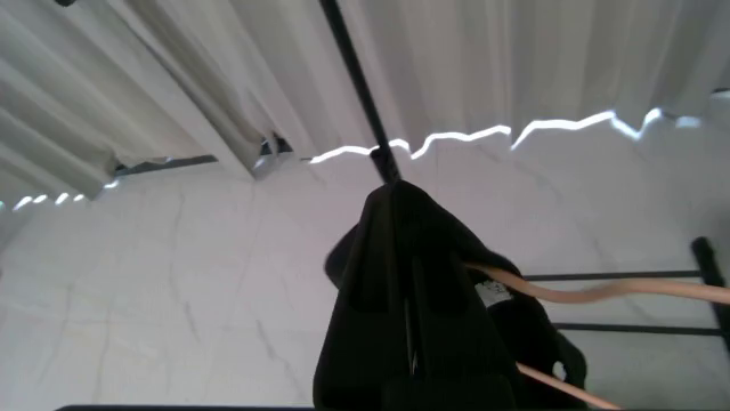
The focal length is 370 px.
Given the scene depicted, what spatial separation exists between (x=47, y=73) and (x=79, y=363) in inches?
50.07

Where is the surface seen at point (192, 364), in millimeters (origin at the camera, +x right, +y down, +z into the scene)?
(-644, 591, 1381)

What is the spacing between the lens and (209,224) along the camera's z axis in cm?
175.5

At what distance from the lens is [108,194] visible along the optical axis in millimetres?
2119

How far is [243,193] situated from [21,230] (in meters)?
1.554

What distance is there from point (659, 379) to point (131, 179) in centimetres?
249.3

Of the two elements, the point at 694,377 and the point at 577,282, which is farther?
the point at 577,282

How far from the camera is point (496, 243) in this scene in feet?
4.212

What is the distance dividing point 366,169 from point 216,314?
86.1 cm

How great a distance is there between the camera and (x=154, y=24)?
1302 millimetres

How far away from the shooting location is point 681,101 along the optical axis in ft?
4.154

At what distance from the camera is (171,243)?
1761 mm

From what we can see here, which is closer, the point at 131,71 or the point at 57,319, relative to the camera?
the point at 131,71

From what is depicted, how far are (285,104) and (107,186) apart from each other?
4.591ft

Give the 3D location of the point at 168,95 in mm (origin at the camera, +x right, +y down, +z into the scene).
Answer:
(-783, -450, 1471)

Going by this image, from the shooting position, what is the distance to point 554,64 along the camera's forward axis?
125.3 cm

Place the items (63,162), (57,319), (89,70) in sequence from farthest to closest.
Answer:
(63,162), (57,319), (89,70)

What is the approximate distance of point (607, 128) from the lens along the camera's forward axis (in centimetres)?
138.8

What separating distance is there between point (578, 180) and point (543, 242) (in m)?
0.280

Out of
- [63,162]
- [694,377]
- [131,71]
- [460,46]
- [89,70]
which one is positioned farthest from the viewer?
[63,162]

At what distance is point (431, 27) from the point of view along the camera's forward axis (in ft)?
3.958

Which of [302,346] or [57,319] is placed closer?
[302,346]

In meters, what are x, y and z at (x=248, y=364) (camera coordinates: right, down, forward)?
(-0.413, 0.562, 1.317)
